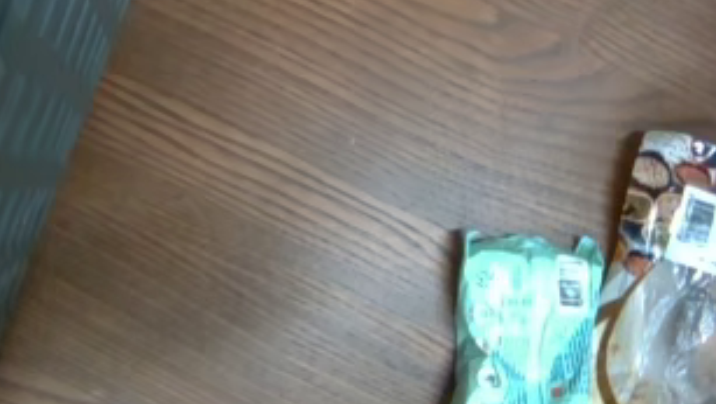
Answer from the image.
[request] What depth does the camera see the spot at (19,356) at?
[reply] 0.386 m, roughly.
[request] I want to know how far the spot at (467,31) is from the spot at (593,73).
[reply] Around 0.074 m.
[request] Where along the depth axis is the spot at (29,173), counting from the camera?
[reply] Estimated at 0.288 m.
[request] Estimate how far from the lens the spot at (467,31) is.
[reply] Somewhere near 0.422 m.
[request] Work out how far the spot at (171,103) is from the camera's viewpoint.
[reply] Its depth is about 0.399 m.
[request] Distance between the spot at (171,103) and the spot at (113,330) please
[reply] Somewhere around 0.125 m.
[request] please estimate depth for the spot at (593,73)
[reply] 0.432 m or so.
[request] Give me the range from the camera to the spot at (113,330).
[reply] The depth is 0.393 m.
